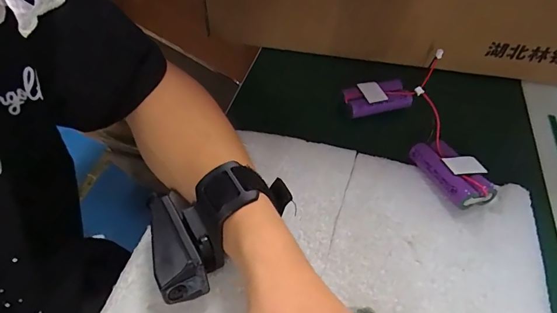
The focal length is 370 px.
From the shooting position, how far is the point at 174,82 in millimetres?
313

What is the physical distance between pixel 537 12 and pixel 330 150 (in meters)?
0.284

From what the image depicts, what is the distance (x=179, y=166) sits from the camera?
267 mm

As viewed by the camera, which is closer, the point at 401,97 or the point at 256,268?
the point at 256,268

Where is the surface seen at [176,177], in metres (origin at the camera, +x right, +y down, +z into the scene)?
(-0.076, 0.015, 0.271)

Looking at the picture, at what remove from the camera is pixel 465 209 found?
285 millimetres

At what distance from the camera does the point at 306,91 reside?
0.462 meters

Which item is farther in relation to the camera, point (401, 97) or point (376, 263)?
point (401, 97)

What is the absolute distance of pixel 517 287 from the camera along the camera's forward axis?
0.248 meters

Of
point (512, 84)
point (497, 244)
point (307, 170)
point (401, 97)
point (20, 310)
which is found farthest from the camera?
point (512, 84)

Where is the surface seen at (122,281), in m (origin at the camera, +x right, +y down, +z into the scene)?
(-0.108, 0.086, 0.253)

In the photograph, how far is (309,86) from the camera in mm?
457

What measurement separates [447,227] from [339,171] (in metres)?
0.094

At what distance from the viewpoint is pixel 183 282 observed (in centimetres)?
21.6

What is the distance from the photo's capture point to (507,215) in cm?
28.5

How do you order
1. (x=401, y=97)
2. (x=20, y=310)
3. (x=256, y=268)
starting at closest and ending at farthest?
(x=256, y=268), (x=20, y=310), (x=401, y=97)

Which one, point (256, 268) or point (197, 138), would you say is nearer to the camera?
point (256, 268)

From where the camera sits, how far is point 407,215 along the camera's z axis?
0.285m

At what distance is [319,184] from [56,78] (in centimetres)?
20.9

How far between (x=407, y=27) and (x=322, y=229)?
297 millimetres

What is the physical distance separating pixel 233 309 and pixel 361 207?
124 millimetres

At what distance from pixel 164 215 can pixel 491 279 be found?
228 millimetres

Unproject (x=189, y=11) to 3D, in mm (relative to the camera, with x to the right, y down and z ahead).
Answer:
(-203, -329, 836)
